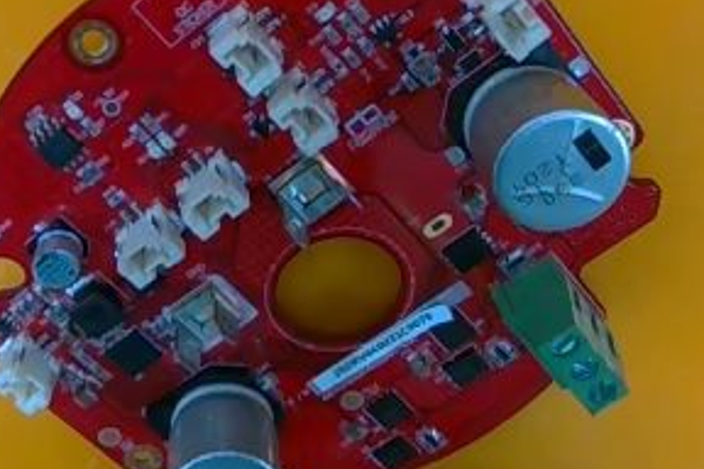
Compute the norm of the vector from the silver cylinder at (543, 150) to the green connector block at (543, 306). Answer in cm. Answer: 3.0cm
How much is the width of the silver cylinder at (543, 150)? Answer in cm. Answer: 2.0cm
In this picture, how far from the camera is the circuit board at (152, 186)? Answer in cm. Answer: 12.7cm
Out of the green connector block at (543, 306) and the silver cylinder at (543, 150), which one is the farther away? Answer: the green connector block
